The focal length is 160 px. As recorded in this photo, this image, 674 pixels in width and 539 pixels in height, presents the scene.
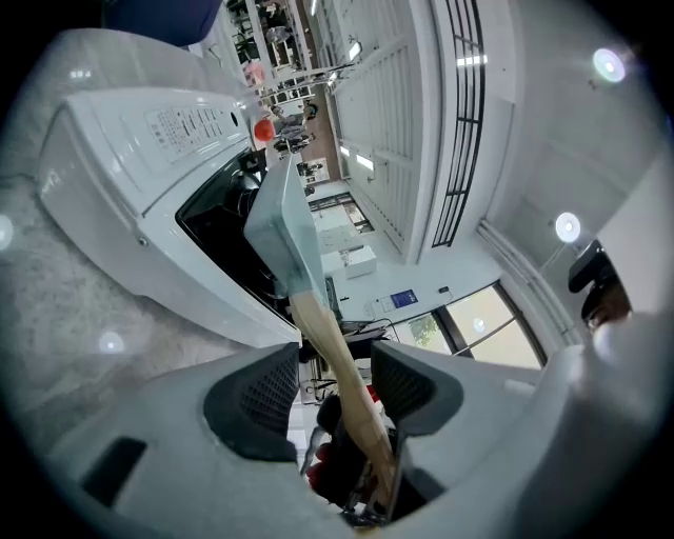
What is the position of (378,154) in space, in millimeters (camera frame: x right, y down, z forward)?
(914, -2490, 3026)

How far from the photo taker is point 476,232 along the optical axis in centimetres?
313.8

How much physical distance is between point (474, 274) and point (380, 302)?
7.217 ft

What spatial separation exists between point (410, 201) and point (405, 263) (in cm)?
130.7

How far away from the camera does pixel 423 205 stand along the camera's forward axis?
2179mm

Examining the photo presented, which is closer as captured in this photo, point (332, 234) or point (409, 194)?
point (409, 194)

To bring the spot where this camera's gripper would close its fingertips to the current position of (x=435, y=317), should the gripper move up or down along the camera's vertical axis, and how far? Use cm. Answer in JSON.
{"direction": "down", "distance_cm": 86.9}

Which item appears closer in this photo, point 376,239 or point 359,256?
point 359,256

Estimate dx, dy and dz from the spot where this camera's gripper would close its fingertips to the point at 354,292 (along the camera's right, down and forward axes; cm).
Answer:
(31.2, 42.3, 281.5)

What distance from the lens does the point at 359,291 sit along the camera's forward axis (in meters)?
2.929

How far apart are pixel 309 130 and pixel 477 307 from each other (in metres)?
6.426

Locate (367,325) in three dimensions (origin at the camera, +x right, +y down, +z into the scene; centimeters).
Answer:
(48.9, 97.3, 249.2)

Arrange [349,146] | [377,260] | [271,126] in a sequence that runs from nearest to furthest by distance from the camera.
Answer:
[271,126]
[377,260]
[349,146]

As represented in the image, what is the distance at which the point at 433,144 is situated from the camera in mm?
1533

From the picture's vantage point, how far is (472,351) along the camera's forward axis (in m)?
2.036

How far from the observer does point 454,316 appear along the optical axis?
2.469 metres

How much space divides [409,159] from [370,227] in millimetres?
1960

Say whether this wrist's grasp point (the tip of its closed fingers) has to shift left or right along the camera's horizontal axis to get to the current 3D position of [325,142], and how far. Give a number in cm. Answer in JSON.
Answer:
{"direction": "left", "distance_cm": 36.8}

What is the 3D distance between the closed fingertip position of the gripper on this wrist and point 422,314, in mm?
2953

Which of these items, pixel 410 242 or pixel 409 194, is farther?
pixel 410 242

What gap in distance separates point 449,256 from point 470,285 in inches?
31.41

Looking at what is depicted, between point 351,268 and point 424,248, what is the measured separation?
58.56 inches

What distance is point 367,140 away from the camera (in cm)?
329.1

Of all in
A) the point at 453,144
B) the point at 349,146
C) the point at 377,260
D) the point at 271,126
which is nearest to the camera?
the point at 271,126

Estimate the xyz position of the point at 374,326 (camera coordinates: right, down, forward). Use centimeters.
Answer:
(61.1, 99.3, 248.3)

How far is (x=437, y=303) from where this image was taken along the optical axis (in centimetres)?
256.6

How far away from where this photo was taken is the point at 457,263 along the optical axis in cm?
297.6
